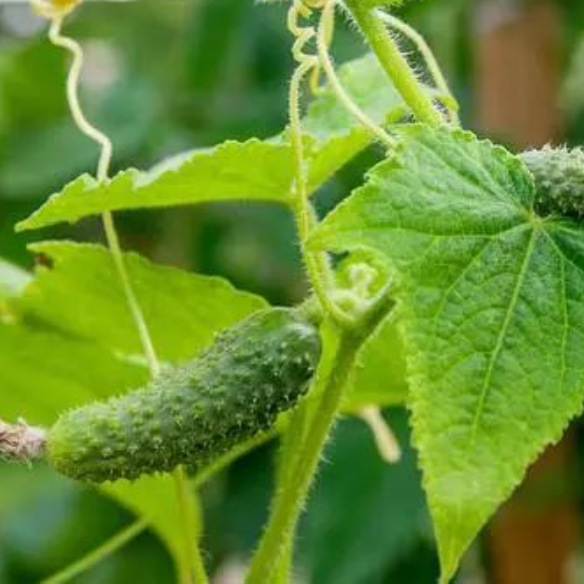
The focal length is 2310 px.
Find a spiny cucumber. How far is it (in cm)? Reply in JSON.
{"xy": [178, 407], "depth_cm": 42.7}
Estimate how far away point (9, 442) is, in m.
0.427
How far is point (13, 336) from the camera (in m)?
0.547
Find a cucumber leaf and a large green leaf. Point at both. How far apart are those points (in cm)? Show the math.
Cucumber leaf: pixel (108, 313), depth ≈ 52.0 cm
Large green leaf: pixel (236, 162), depth ≈ 46.3 cm
Difference in the image plane ≈ 4.6 cm
Depth difference = 52.0 − 46.3 = 5.7 cm
Distance = √(difference in the image plane² + depth difference²) = √(4.6² + 5.7²) = 7.3 cm
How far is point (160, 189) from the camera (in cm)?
46.4
